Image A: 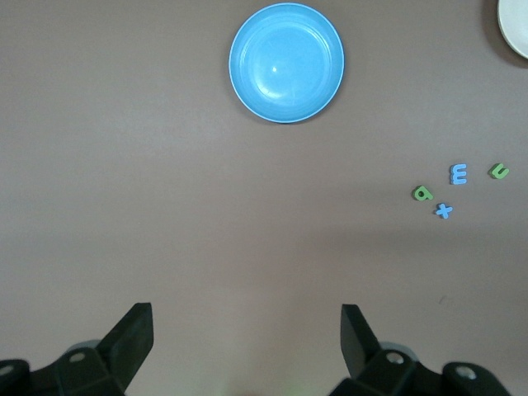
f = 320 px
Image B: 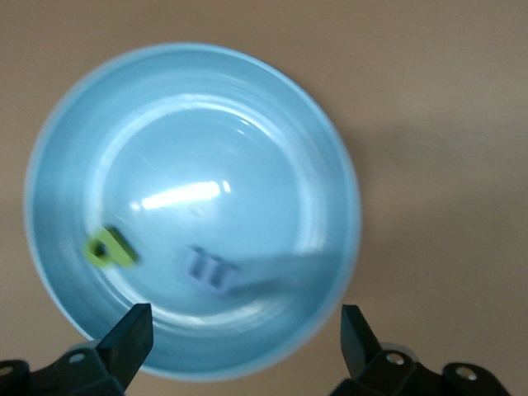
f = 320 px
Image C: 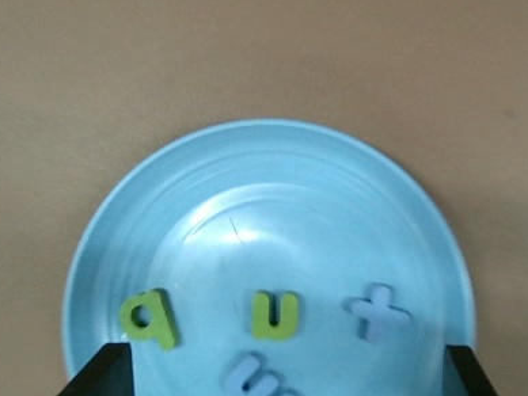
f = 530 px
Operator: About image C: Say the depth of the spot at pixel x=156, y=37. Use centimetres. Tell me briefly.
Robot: Maybe 29 centimetres.
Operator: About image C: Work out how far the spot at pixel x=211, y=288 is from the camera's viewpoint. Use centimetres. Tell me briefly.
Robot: Maybe 28 centimetres.
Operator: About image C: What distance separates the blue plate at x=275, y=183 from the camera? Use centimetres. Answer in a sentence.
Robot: The depth is 28 centimetres.
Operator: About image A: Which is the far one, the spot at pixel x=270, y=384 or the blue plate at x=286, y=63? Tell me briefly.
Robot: the spot at pixel x=270, y=384
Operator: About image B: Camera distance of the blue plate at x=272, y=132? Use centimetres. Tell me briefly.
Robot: 20 centimetres, roughly.
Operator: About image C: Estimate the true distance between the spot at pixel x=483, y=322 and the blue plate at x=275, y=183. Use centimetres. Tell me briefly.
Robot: 13 centimetres or so.
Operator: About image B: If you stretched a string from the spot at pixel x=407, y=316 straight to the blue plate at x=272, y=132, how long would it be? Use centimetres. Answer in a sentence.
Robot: My estimate is 15 centimetres.
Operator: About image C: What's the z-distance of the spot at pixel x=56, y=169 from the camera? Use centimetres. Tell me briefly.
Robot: About 30 centimetres.
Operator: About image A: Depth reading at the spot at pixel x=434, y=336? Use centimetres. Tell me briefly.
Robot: Maybe 64 centimetres.
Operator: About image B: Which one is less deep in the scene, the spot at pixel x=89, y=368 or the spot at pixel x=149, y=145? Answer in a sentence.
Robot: The nearer one is the spot at pixel x=89, y=368.
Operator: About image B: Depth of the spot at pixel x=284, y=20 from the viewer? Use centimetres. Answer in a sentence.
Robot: The spot at pixel x=284, y=20 sits about 20 centimetres away.
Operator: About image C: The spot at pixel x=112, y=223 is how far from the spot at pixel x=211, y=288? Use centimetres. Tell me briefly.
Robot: About 6 centimetres, straight-line.
